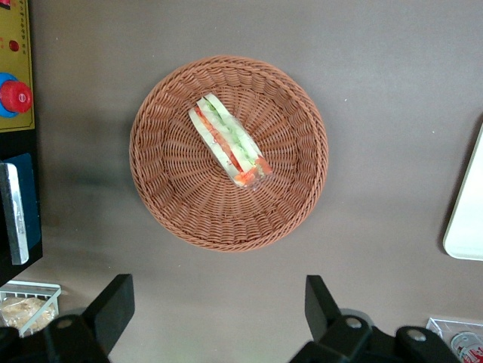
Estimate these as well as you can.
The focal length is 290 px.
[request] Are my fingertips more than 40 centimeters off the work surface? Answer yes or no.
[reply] No.
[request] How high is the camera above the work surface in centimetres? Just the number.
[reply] 47.6
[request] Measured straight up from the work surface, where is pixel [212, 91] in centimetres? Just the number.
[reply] 1.5
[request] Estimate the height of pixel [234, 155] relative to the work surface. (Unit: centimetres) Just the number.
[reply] 11.5
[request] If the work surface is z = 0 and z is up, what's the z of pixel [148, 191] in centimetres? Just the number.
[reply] 5.0
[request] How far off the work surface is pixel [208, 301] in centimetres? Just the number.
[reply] 0.0
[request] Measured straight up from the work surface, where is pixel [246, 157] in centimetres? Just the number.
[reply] 11.8
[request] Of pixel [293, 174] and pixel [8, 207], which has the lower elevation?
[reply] pixel [293, 174]
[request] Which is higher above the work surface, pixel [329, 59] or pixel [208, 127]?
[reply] pixel [208, 127]
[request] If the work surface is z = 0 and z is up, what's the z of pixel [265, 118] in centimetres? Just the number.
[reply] 1.9
